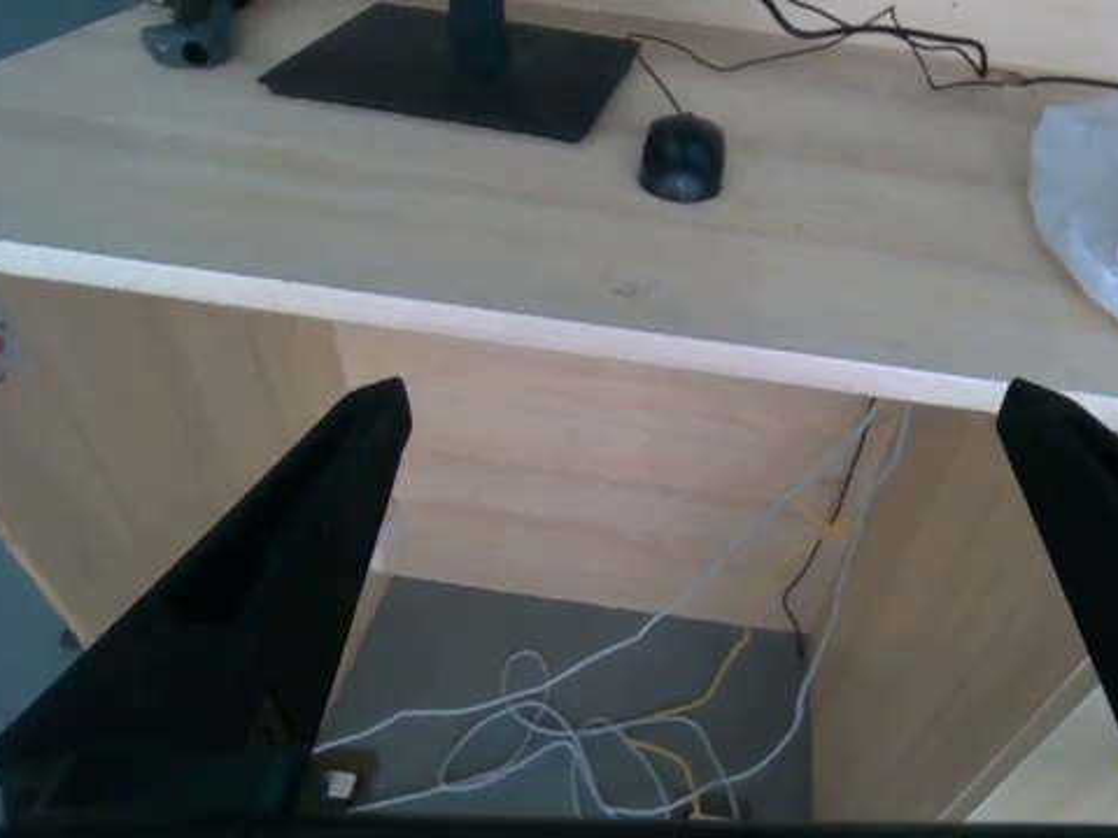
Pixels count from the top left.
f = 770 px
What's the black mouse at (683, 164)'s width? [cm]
4.6
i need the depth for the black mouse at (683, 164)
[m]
0.435
